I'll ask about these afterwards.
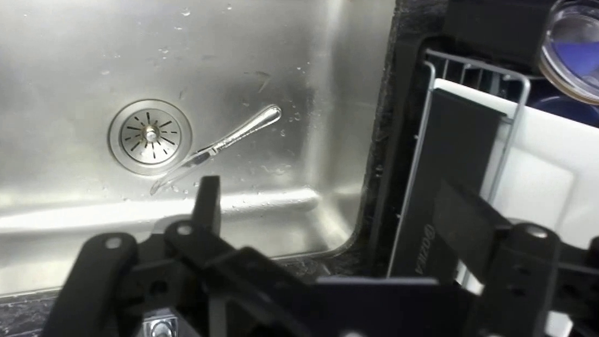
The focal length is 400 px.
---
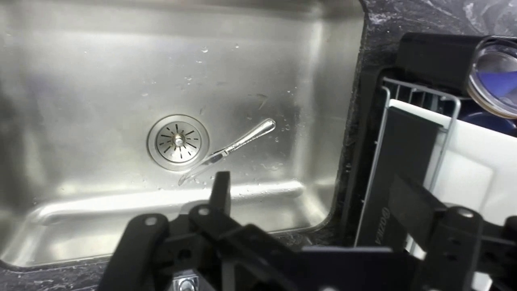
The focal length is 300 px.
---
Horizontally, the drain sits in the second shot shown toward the left.
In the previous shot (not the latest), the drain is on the left.
